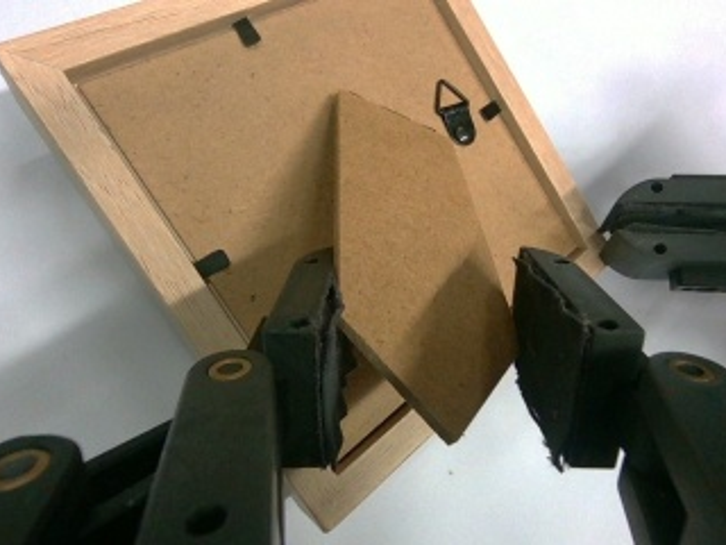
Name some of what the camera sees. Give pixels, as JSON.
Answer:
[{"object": "hanger", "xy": [454, 107]}]

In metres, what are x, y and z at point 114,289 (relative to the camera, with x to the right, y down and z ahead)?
(-0.064, 0.004, 0.130)

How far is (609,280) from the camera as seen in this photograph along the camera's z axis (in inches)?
7.52

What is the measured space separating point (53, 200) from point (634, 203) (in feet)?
0.519

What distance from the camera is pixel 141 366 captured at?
0.422ft

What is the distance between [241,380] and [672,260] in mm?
123

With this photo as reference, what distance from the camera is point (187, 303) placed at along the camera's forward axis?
0.096 metres

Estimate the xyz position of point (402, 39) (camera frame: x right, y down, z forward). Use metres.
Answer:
(0.011, -0.064, 0.136)

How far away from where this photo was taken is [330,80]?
12.1 centimetres

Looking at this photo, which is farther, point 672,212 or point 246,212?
point 672,212

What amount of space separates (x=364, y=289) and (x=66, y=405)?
88 millimetres

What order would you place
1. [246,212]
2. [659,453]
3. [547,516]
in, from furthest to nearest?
[547,516], [246,212], [659,453]

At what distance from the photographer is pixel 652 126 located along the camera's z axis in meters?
0.222

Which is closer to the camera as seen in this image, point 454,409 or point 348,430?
point 454,409

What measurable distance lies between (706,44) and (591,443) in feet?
0.911

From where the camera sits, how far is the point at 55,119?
0.091 meters

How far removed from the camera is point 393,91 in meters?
0.131

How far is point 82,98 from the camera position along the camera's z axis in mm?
94
